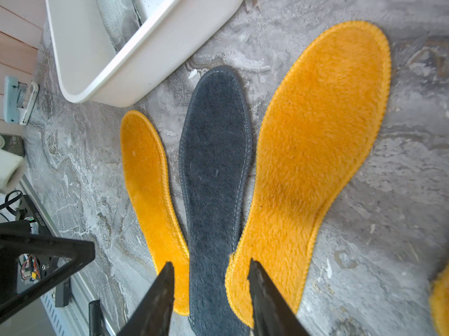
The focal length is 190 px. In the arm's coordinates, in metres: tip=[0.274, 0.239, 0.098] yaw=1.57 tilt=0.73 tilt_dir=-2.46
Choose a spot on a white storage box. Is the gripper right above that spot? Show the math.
White storage box: at (103, 76)
Spot straight below the gripper: (257, 237)
Error right in the picture ~ -0.129 m
Error up in the picture ~ 0.136 m
Picture right, in the arm's axes = (cos(yaw), sin(yaw)) = (cos(1.57), sin(1.57)) = (0.001, 1.000)
Picture up, in the arm's axes = (-sin(yaw), cos(yaw)) = (-1.000, 0.001)
Move = error right * picture right + error up * picture up = -0.129 * (0.001, 1.000) + 0.136 * (-1.000, 0.001) = (-0.136, -0.129) m
Target = tip + move = (0.274, 0.239) + (-0.136, -0.129) = (0.138, 0.110) m
Length of the move = sqrt((-0.136)**2 + (-0.129)**2) = 0.187 m
Lined up (within 0.02 m)? 0.187 >= 0.02, so no
